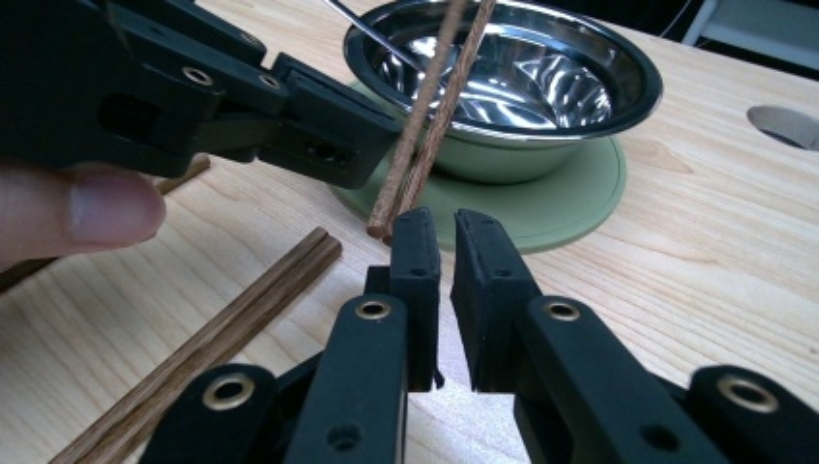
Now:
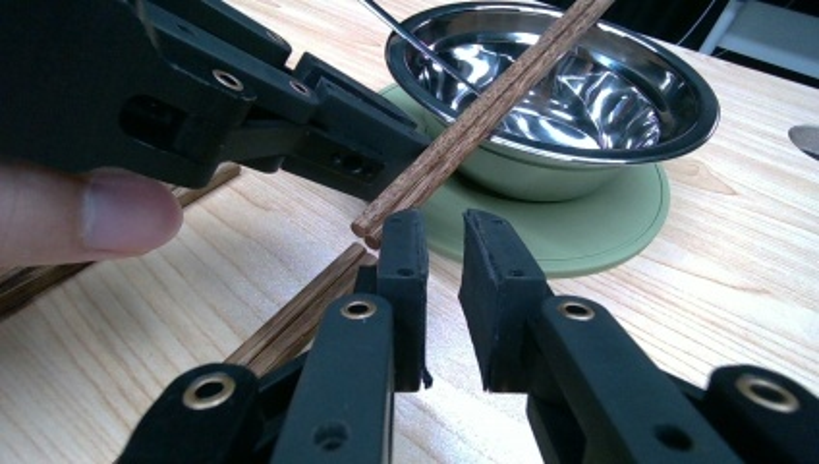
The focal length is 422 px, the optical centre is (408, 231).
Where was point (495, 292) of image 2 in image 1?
moved
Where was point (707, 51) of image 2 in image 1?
[690, 41]
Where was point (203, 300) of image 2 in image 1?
[171, 285]
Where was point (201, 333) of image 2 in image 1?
[168, 315]
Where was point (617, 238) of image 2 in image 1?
[573, 216]
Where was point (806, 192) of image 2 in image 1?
[759, 168]
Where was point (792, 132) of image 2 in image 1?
[752, 112]
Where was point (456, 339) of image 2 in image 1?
hidden
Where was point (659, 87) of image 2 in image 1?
[607, 66]
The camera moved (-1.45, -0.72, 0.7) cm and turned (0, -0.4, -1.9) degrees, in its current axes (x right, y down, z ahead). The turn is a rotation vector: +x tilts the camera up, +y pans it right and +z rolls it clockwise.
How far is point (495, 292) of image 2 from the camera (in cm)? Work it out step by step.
In image 1: it moved, so can't triangulate
Depth by eye ≈ 7.2 cm
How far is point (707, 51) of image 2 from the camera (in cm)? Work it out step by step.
In image 1: (690, 41)
Lens distortion: small
Corrected for the turn = (690, 41) rotated by (0, 0.4, 1.9) degrees = (700, 50)
Parallax in x = 700 − 707 = -7 px, too small to triangulate
Depth by eye ≈ 139.3 cm
